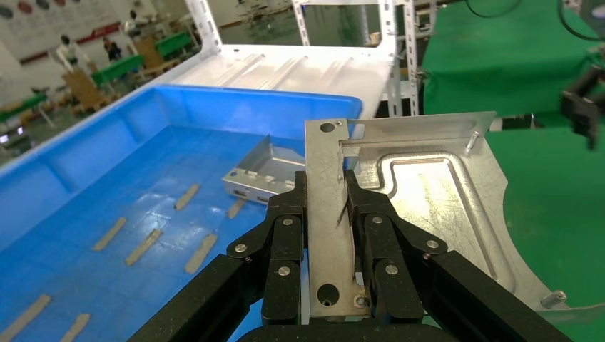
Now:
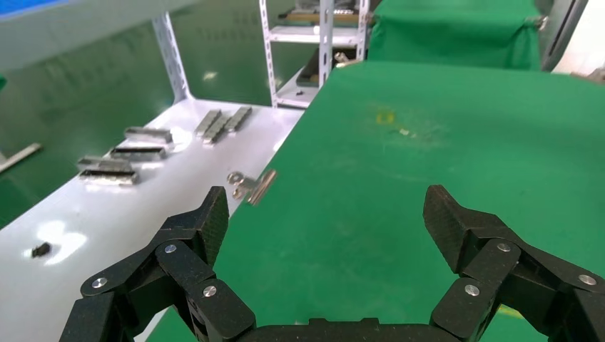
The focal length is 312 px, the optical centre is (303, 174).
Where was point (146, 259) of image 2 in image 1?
on the gripper
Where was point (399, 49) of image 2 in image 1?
[454, 98]
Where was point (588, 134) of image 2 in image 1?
out of view
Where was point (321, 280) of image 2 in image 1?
out of view
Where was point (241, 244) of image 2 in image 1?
out of view
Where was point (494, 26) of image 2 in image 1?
[552, 63]
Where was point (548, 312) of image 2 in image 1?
on the gripper
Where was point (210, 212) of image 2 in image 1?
on the gripper
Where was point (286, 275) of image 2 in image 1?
out of view
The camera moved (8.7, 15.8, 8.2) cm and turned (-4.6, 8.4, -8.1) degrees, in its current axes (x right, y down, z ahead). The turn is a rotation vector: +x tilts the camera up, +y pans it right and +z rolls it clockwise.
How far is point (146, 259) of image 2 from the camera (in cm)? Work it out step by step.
In image 1: it moves with the camera, so can't triangulate
Depth ≈ 10.4 cm
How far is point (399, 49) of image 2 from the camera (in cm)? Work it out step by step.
In image 1: (454, 98)
Lens distortion: small
Corrected for the turn = (454, 98) rotated by (4.6, -8.4, 8.1) degrees = (414, 95)
Shift in y = 95 - 49 = 46 px
Pixels from centre = 95 - 174 = -79 px
Depth = (focal length * move down - pixels from centre * move ahead) / shift = (312 * 15.8 - (-79) * 8.2) / 46 = (4929.6 - (-647.8)) / 46 = 5577.4 / 46 = 121.2 cm
